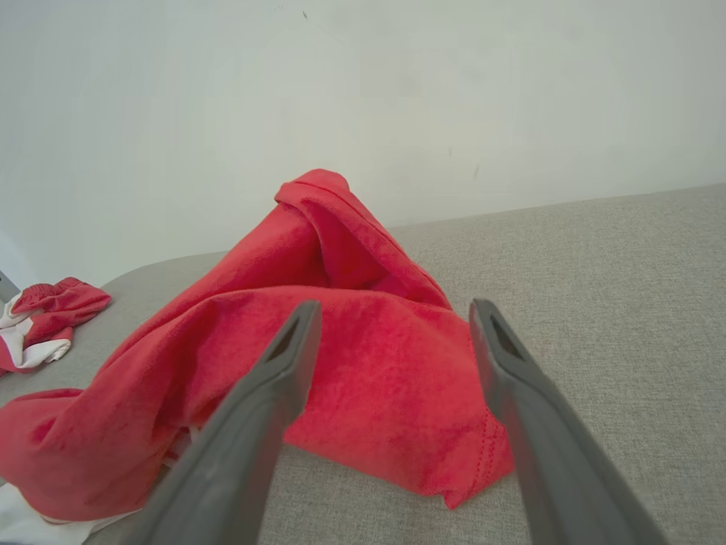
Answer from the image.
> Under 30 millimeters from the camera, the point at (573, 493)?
No.
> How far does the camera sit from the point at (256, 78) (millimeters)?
Seen from the camera, the point at (256, 78) lies at a depth of 547 millimeters.
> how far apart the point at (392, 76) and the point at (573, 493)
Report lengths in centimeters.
As the crow flies, the point at (392, 76) to the point at (573, 493) is 51.8 centimeters.
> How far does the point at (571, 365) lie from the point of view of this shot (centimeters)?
Relative to the camera, the point at (571, 365) sits at a depth of 19.3 centimeters.
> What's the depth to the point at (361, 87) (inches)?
The distance from the camera to the point at (361, 87) is 19.8 inches.
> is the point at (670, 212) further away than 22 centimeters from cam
Yes.
